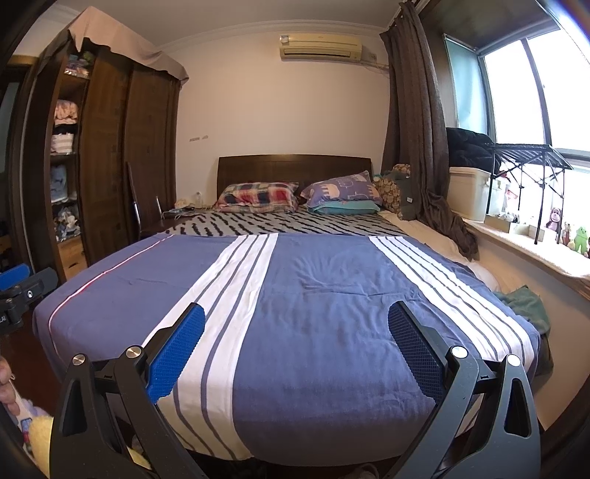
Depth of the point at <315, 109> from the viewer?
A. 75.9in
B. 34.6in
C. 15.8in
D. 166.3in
A. 75.9in
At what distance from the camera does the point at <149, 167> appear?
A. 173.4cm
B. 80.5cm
A. 173.4cm
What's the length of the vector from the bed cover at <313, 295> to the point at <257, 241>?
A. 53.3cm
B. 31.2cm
A. 53.3cm
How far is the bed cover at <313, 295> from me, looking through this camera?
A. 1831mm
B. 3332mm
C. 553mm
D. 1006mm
C. 553mm
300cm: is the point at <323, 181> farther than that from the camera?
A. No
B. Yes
A. No
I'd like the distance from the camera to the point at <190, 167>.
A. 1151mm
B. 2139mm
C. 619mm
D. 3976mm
B. 2139mm
